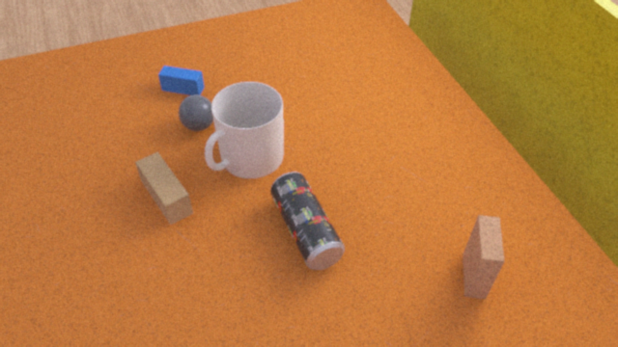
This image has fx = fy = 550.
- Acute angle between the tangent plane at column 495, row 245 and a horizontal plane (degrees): 0
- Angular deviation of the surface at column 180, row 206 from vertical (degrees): 0
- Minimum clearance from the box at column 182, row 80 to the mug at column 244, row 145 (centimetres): 12
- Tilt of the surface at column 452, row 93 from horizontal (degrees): 0
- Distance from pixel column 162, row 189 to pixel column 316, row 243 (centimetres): 23
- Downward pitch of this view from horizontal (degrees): 49
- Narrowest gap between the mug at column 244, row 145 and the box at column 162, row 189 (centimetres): 5
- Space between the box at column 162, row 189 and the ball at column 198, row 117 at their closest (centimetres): 8
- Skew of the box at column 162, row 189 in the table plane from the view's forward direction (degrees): 36
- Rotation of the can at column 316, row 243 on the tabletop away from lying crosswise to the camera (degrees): 66
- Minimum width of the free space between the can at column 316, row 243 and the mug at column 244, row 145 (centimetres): 5
